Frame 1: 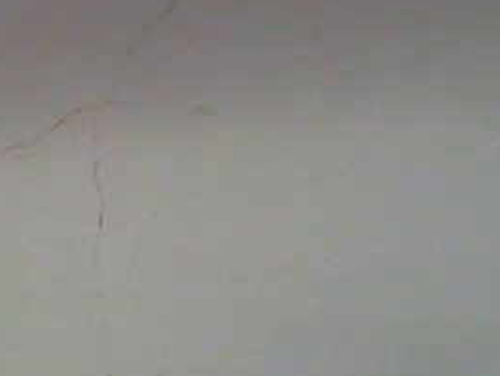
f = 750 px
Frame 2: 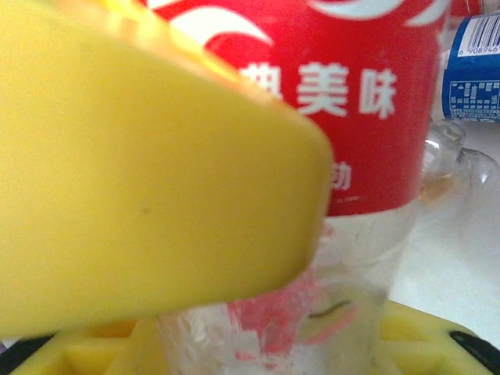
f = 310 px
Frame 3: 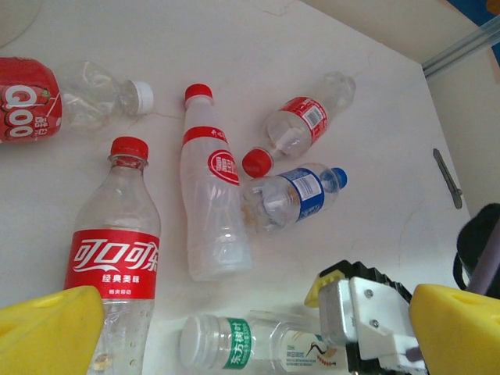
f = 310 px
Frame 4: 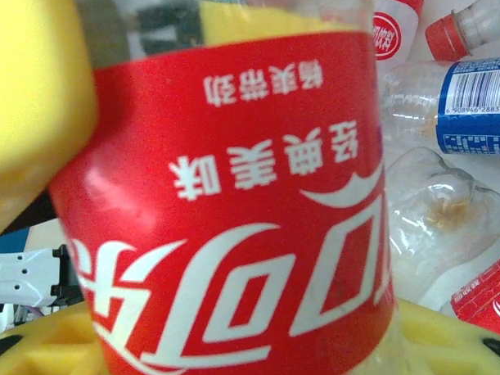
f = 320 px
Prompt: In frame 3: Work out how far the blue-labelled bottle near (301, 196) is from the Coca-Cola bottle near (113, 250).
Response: 18.7 centimetres

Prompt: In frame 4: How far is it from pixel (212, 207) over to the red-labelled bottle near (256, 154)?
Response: 1.0 centimetres

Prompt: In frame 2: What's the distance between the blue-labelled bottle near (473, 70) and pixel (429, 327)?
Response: 14.4 centimetres

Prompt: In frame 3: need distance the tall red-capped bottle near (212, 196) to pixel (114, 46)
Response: 19.6 centimetres

